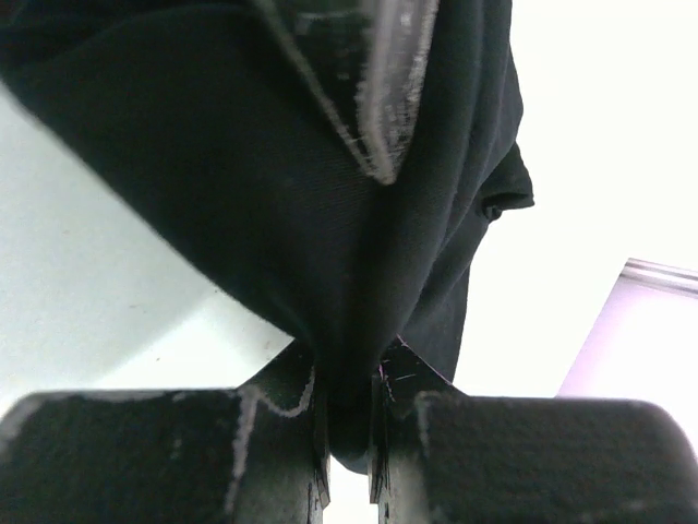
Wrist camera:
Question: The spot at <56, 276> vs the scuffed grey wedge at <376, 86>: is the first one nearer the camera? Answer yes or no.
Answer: No

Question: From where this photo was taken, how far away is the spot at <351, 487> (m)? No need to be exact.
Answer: ~0.27m

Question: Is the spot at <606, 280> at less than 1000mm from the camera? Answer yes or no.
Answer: Yes

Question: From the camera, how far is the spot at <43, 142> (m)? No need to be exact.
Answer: ~0.12m

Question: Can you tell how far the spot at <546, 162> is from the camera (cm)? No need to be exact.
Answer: ~36cm

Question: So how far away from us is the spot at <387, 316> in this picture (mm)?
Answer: ~97mm

